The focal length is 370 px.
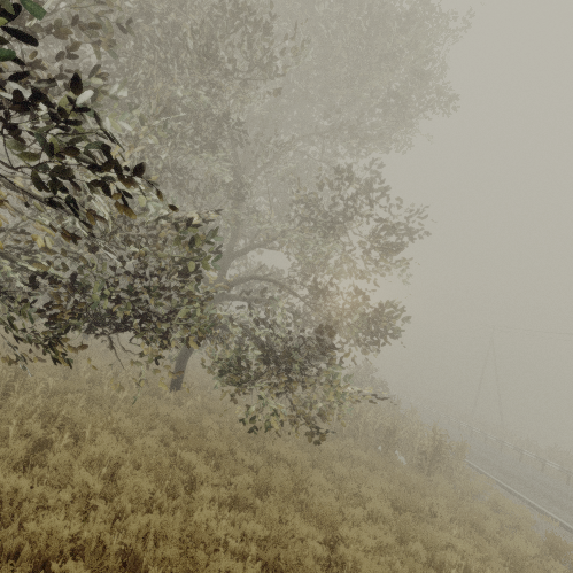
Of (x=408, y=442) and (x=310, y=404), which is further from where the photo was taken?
(x=408, y=442)

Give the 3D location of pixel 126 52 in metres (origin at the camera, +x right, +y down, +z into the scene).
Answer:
(-3.36, -4.91, 7.37)

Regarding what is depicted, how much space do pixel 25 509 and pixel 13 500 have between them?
0.38 metres

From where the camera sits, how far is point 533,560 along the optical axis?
929 cm

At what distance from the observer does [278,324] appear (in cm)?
882

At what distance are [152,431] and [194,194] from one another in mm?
6486

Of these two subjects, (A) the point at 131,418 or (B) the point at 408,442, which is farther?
(B) the point at 408,442

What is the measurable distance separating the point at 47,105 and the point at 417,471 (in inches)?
609

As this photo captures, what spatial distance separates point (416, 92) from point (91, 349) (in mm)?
15877

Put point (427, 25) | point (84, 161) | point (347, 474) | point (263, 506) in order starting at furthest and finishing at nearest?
1. point (427, 25)
2. point (347, 474)
3. point (263, 506)
4. point (84, 161)

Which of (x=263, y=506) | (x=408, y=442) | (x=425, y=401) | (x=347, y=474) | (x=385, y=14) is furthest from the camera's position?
(x=425, y=401)

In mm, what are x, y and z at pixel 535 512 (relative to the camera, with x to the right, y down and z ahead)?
(9017, 8249, 14303)

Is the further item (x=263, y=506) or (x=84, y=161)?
(x=263, y=506)

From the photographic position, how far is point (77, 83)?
2.04 m

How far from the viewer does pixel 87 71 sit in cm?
821

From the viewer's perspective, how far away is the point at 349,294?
10619 millimetres

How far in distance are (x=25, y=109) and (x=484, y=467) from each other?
22764mm

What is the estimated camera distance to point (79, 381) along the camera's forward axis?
424 inches

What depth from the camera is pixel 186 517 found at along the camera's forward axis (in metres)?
5.93

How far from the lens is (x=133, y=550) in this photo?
481 cm

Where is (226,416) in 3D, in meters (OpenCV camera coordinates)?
(-2.13, 4.51, 12.77)

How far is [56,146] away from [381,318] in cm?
947

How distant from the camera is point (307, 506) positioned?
27.1 feet
